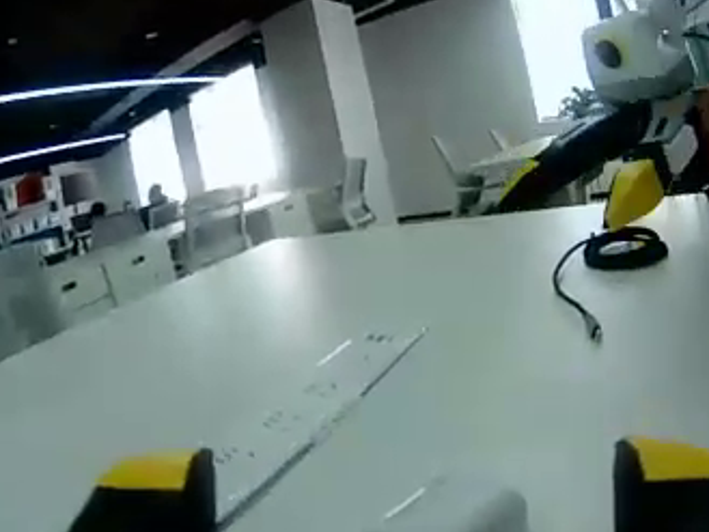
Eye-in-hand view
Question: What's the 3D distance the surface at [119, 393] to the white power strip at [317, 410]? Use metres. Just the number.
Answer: 0.22

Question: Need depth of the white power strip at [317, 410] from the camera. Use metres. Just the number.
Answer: 0.28

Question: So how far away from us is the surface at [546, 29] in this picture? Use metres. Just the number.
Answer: 3.77

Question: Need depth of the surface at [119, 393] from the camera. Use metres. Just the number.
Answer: 0.37

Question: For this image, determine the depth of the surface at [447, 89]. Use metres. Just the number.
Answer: 4.51

